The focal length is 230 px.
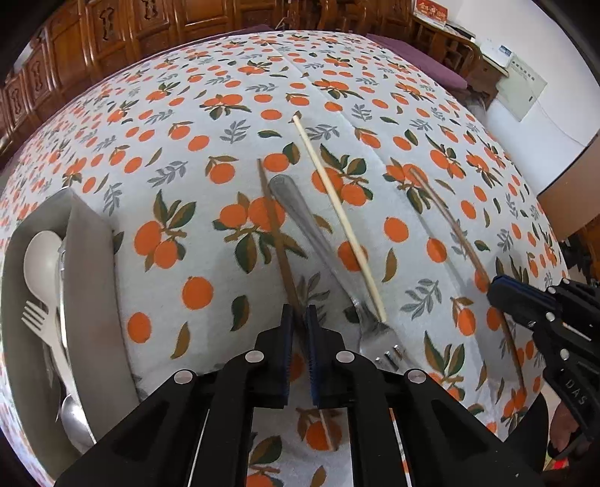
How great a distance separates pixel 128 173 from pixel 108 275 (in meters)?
0.105

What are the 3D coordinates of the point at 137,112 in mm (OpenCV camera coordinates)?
(-212, -186, 202)

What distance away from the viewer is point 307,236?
0.492 feet

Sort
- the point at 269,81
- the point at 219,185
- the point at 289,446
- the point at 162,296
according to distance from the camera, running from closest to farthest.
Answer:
the point at 289,446, the point at 162,296, the point at 219,185, the point at 269,81

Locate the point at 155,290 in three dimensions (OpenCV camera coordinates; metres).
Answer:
(-0.094, 0.023, 0.128)

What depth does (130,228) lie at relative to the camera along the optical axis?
0.142 m

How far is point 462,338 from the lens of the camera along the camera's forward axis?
130 mm

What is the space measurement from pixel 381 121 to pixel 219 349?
0.260 m

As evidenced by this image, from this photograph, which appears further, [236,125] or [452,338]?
[236,125]

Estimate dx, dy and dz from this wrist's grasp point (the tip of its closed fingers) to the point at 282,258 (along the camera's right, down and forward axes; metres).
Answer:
(-0.010, -0.033, 0.013)

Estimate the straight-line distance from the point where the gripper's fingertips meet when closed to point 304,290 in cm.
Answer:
1.5

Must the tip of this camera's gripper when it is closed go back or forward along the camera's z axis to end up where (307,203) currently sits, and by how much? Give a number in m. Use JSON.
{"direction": "forward", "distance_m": 0.029}

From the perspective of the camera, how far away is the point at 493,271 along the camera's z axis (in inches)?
6.05

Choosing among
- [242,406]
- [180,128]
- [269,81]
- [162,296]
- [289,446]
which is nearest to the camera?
[242,406]

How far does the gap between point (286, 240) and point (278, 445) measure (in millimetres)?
130

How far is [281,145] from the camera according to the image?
0.180m

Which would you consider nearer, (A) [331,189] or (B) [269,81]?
(A) [331,189]

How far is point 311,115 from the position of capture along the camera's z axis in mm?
202

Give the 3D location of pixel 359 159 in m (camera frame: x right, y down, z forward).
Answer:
(0.052, -0.082, 0.182)

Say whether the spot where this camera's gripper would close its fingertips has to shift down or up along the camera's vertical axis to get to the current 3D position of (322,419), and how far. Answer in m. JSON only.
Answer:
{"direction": "down", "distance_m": 0.060}

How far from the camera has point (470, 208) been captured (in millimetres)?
177

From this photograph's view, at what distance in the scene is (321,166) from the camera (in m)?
0.172

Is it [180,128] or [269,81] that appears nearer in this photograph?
[180,128]

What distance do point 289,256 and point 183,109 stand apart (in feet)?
0.713

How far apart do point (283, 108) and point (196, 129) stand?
9.1cm

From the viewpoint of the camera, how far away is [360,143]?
0.190m

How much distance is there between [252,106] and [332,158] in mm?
110
